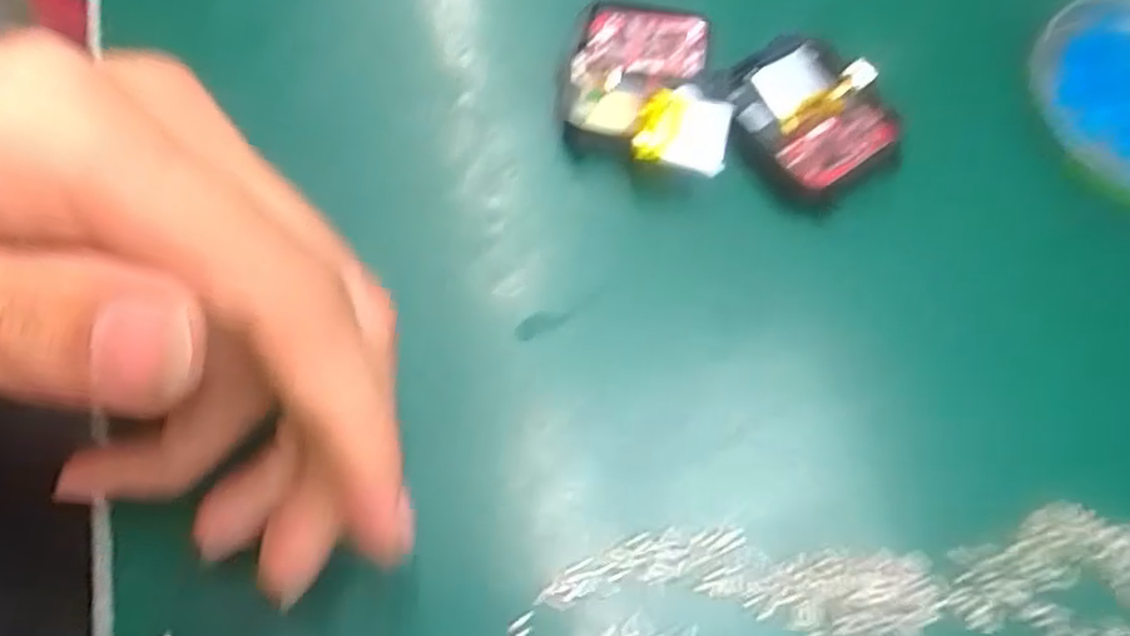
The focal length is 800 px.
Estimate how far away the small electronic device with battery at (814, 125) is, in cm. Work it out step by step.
Opposite edges: (733, 118), (897, 118)
Physical size ≈ 4.2 cm
Apparent size = 897 − 733 = 164 px
Depth = focal length × physical size / apparent size = 800 × 4.2 / 164 = 20.5 cm
